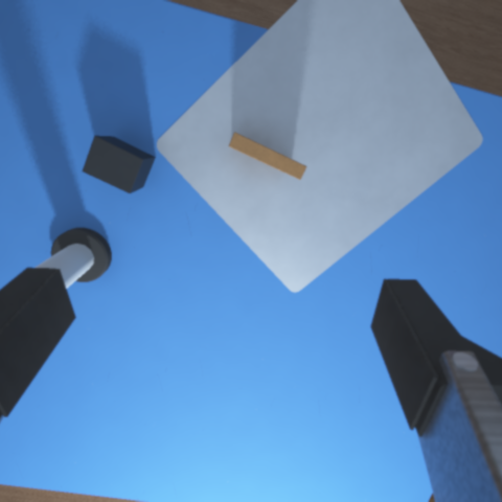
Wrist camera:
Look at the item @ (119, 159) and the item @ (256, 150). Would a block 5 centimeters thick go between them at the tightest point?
Yes.
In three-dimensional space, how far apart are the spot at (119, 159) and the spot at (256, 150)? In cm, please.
Around 19 centimeters.
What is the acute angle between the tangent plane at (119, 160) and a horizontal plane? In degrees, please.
Around 0°.
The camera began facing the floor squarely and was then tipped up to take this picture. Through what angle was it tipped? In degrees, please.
Around 18°.
